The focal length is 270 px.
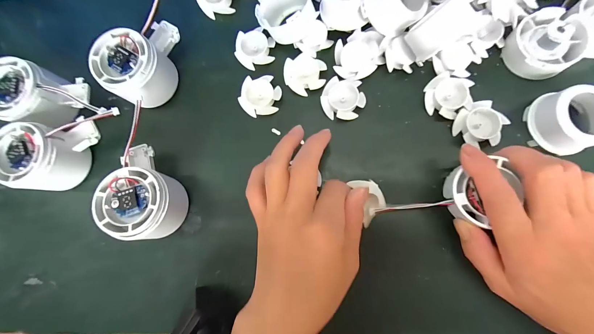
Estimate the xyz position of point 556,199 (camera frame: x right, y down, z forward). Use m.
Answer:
(0.172, 0.022, 0.178)

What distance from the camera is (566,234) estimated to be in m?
0.175

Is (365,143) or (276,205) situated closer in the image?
(276,205)

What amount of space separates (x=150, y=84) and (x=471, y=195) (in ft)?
0.940

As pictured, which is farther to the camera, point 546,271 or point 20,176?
point 20,176

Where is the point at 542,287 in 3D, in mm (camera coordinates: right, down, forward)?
(160, 78, 175)

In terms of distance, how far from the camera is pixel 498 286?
20.1 cm

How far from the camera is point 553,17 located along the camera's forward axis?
0.769 feet

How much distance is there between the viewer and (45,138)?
0.235 meters

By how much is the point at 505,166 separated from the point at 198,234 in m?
0.263

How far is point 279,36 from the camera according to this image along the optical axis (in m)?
0.271

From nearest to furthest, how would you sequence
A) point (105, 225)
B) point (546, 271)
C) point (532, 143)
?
point (546, 271), point (105, 225), point (532, 143)

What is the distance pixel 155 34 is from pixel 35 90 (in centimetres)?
11.9

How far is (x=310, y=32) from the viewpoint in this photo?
0.268m

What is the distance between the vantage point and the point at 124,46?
0.241m

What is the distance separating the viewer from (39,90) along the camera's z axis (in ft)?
0.816

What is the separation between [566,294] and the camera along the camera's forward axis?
0.171 m

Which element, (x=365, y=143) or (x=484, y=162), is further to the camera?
(x=365, y=143)

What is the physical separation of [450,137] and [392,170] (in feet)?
0.201

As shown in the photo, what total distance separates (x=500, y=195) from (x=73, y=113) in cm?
39.2

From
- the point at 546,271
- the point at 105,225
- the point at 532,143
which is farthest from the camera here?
the point at 532,143

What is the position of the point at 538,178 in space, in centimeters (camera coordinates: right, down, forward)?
(16.1, 0.8, 17.9)

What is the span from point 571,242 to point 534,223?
0.022 metres
